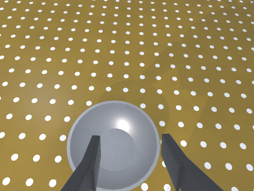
| straight-line distance the surface at (13, 128) to the bowl at (118, 144) (metres) | 0.126 |
| the bowl at (118, 144) camera range (metres) | 0.203 |
| lens-to-surface at (13, 128) distance (metres) | 0.211 |
| z offset the surface at (53, 23) from the surface at (102, 66) (metres) | 0.046 |
| line length the surface at (102, 66) to the surface at (245, 39) (metres) | 0.254 |
| viewer distance to the surface at (173, 105) (metres) | 0.238 |
| the surface at (84, 64) compared to the surface at (245, 39), nearer | surface at (84, 64) |
